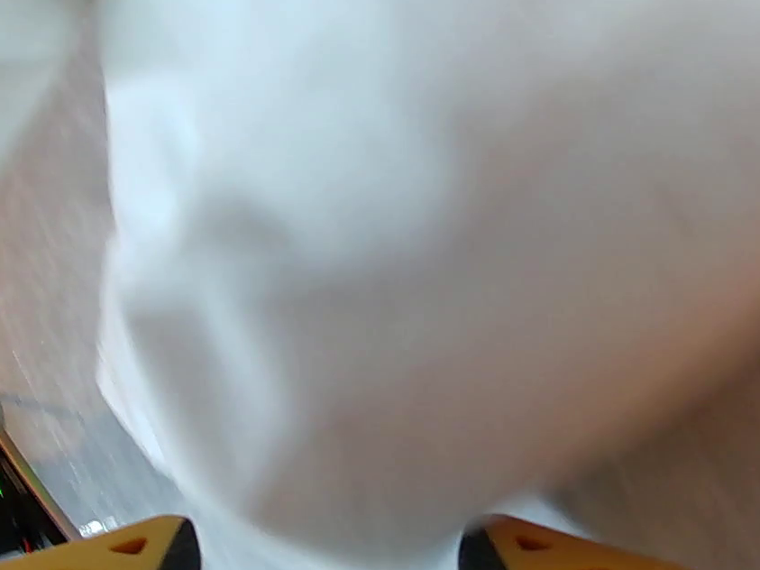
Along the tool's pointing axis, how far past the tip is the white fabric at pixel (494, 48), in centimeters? 3.4 cm.
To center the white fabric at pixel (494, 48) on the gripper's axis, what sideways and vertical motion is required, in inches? Right: 1.0 in; up: 2.7 in.
